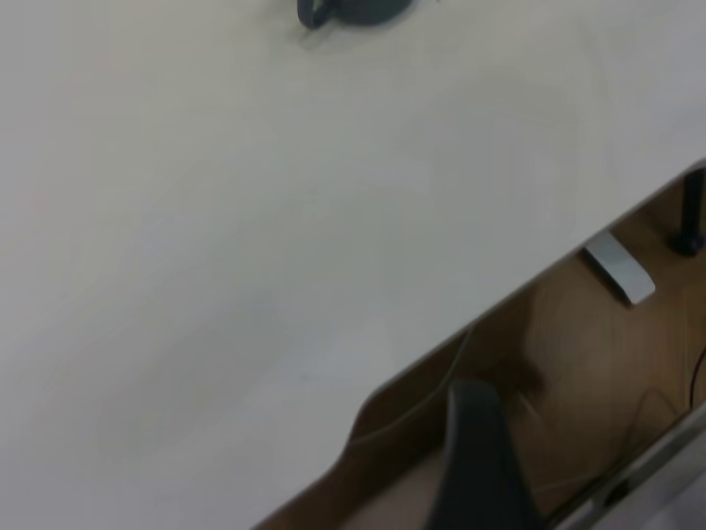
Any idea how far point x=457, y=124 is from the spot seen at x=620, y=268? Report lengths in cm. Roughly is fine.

96 centimetres

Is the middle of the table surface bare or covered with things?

The middle of the table surface is bare.

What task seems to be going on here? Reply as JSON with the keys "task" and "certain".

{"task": "unclear; the camera is looking down over a mostly bare table with a dark object at its far edge of view", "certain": false}

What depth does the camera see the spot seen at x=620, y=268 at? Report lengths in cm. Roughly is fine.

137 centimetres

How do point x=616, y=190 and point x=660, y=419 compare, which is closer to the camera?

Point x=616, y=190

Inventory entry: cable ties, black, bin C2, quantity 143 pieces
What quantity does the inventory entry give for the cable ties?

143 pieces

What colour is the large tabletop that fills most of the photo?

White

